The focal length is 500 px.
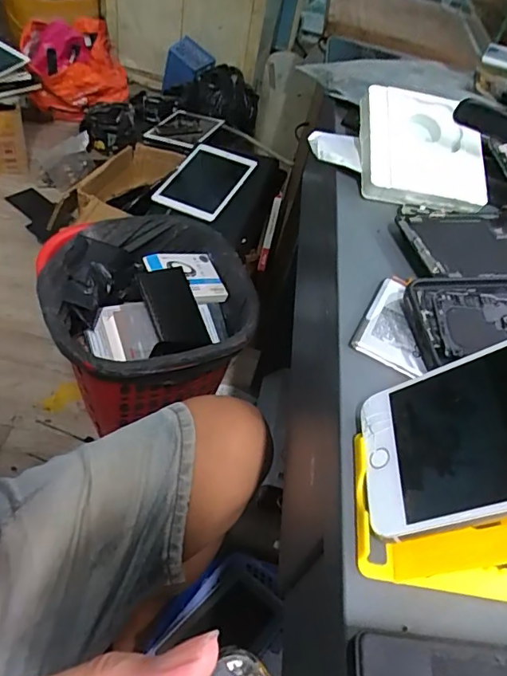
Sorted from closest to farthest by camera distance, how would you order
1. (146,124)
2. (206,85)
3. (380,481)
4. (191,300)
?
1. (380,481)
2. (191,300)
3. (146,124)
4. (206,85)

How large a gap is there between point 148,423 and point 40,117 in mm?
1531

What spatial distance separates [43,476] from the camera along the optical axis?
1.411 ft

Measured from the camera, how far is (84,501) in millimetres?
399

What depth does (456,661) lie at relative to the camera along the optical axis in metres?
0.187

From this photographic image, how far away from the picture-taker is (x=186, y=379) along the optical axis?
0.787m

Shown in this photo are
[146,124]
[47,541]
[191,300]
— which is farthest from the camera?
[146,124]

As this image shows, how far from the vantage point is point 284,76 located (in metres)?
1.587

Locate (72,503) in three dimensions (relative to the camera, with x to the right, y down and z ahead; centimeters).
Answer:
(-14.4, 13.2, 39.6)

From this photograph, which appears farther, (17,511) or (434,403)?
(17,511)

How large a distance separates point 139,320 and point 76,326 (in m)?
0.108

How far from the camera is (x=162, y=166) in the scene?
1.315 m

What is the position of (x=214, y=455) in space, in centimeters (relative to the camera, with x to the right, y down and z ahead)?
(-3.7, 11.0, 46.7)

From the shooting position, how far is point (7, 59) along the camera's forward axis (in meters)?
1.329

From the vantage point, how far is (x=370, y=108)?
41.2cm

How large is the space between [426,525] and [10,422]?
0.959m

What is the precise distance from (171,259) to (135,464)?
0.521 m

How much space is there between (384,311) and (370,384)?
5.9cm

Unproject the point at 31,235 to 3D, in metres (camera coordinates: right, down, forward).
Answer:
(-0.588, -0.271, 1.317)

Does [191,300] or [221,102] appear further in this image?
[221,102]

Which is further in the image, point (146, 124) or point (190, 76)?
point (190, 76)

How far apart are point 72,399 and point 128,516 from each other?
0.689m

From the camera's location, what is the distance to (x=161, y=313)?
853 millimetres
